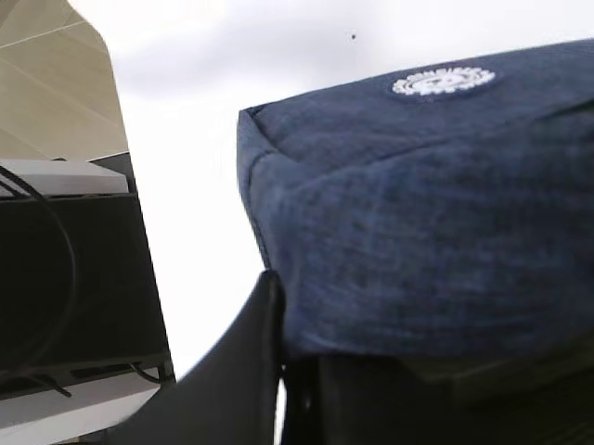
### In this picture, how far from the camera is the surface at column 491, row 26?
294 millimetres

### Need to know the nearer one: the surface at column 1, row 112 or the surface at column 206, row 111.
the surface at column 206, row 111

### Nearer to camera: the surface at column 25, row 76, or the surface at column 350, row 326?
the surface at column 350, row 326

